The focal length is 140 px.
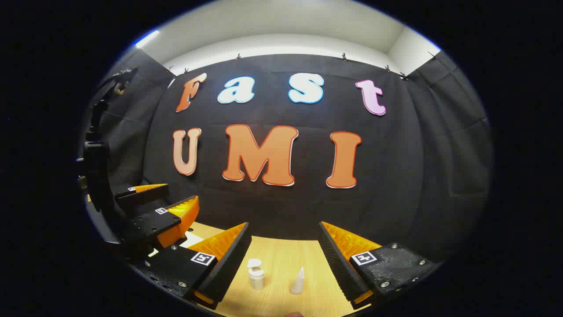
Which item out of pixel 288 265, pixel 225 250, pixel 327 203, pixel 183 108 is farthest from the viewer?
pixel 183 108

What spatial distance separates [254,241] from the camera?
0.658 meters

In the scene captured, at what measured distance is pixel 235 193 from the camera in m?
0.690

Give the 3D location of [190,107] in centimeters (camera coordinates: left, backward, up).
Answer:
(65.6, -76.5, 44.2)

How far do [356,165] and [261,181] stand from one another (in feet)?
1.527

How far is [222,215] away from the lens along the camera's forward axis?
2.318ft

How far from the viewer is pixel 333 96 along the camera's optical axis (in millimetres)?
653

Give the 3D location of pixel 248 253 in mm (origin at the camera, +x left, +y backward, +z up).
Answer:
(162, -521, -494)

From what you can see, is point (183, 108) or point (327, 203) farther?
point (183, 108)

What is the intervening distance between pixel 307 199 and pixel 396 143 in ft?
1.978

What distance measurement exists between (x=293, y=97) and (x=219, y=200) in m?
0.758

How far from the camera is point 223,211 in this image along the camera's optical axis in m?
0.704

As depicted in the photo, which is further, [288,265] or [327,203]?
[327,203]

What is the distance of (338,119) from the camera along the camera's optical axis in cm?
63.8

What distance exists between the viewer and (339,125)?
63.5cm

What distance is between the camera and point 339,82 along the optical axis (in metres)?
0.656

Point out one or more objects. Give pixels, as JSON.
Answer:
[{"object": "capped white jar", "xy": [255, 274]}, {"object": "white cone-shaped tube", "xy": [298, 281]}]

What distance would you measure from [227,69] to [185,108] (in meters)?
0.443
